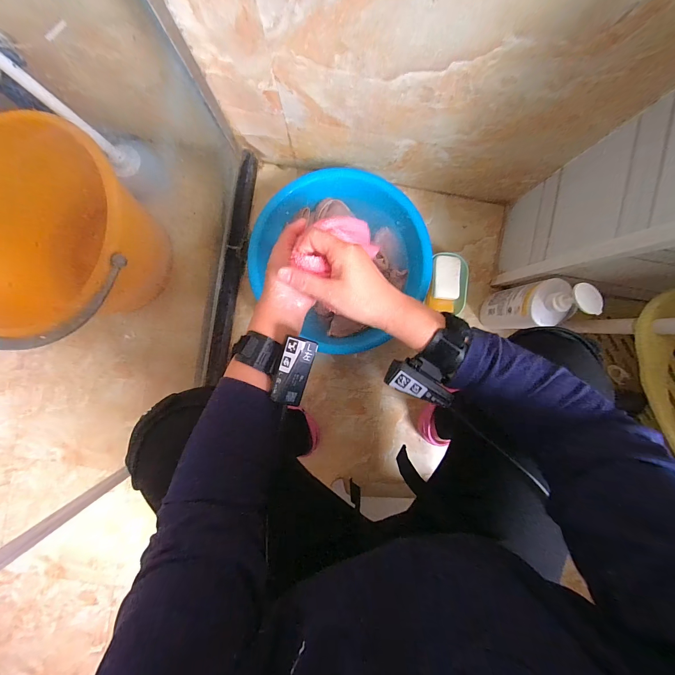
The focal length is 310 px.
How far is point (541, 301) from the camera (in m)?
0.590
